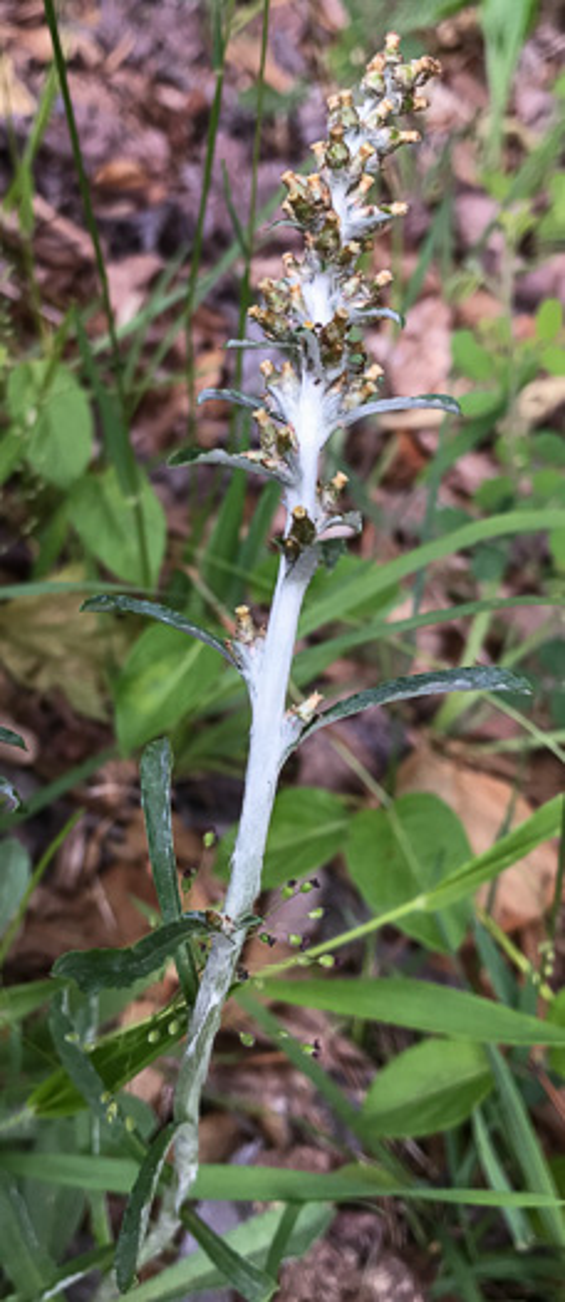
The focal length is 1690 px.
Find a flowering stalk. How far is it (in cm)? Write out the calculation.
Position in the image: (293, 462)
Opposite edges: (184, 1196), (392, 35)
Size in the image = sqrt((392 - 184)^2 + (1196 - 35)^2) = 1179 px
True size ≈ 18.2 cm
Depth = focal length * true size / size in the image = 1690 * 18.2 / 1179 = 26.1 cm
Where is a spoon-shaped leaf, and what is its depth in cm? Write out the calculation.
Position in the image: (420, 690)
Opposite edges: (288, 750), (524, 678)
Size in the image = sqrt((524 - 288)^2 + (750 - 678)^2) = 247 px
True size ≈ 3.9 cm
Depth = focal length * true size / size in the image = 1690 * 3.9 / 247 = 26.7 cm
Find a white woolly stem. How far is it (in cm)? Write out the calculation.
Position in the image: (251, 834)
Opposite edges: (184, 1191), (310, 410)
Size in the image = sqrt((310 - 184)^2 + (1191 - 410)^2) = 791 px
True size ≈ 12.5 cm
Depth = focal length * true size / size in the image = 1690 * 12.5 / 791 = 26.7 cm
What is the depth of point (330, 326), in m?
0.25
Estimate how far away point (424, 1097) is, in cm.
36.8
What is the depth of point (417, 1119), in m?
0.36
